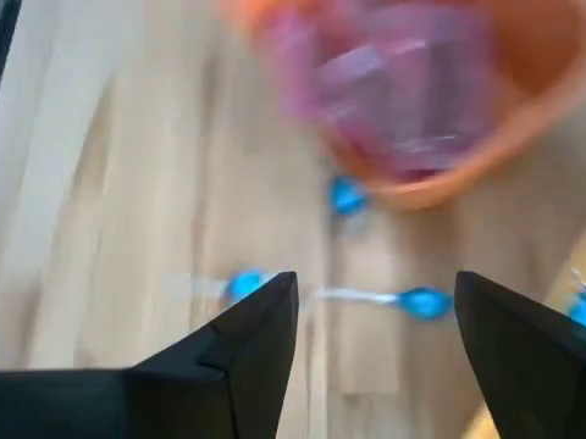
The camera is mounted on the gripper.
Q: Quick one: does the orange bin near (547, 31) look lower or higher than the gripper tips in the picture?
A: The orange bin near (547, 31) is higher in the picture.
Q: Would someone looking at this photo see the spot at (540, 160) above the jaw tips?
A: Yes.
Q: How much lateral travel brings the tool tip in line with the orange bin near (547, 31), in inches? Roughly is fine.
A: Should be 4 inches to the right.
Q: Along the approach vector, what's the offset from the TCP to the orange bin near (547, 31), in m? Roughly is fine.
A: I'd say 0.14 meters.
